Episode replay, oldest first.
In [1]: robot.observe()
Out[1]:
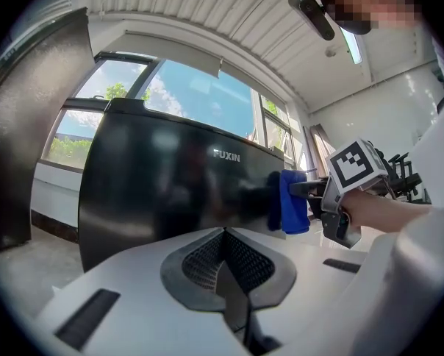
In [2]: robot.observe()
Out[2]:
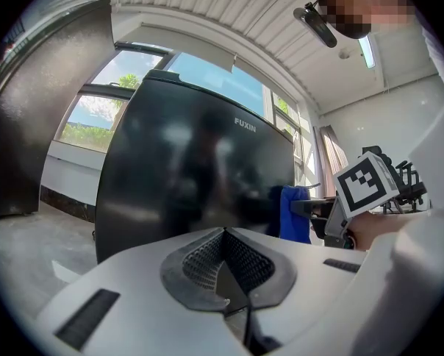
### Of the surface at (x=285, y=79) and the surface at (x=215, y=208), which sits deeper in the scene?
the surface at (x=285, y=79)

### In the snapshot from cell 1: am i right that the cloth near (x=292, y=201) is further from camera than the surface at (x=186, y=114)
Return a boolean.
false

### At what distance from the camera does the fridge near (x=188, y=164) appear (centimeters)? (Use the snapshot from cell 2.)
15.7 cm

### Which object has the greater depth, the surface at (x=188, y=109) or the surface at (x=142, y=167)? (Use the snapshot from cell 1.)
the surface at (x=188, y=109)

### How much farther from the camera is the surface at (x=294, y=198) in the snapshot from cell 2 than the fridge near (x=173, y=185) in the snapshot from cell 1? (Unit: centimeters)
7.4 cm

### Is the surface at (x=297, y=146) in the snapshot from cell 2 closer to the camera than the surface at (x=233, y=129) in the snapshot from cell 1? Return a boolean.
false

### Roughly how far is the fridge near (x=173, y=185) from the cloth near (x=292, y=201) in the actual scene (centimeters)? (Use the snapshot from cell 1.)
25.8 cm

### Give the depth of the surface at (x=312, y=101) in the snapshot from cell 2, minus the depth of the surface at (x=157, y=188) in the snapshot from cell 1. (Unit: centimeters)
187.9 cm

